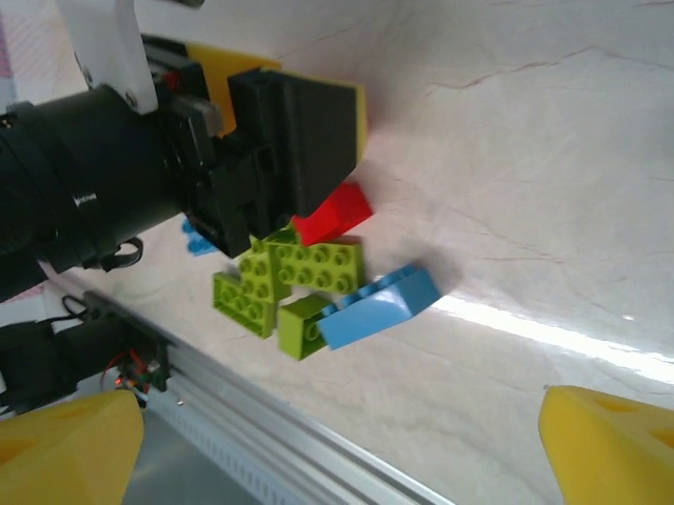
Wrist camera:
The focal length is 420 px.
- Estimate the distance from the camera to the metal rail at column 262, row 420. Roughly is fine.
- around 36 centimeters
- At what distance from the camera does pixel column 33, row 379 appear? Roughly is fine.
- around 40 centimeters
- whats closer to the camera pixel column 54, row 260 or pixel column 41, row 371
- pixel column 54, row 260
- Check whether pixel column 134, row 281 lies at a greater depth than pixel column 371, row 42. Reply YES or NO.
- YES
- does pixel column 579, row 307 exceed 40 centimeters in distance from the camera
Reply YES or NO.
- NO
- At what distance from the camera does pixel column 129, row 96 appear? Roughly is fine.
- around 14 centimeters
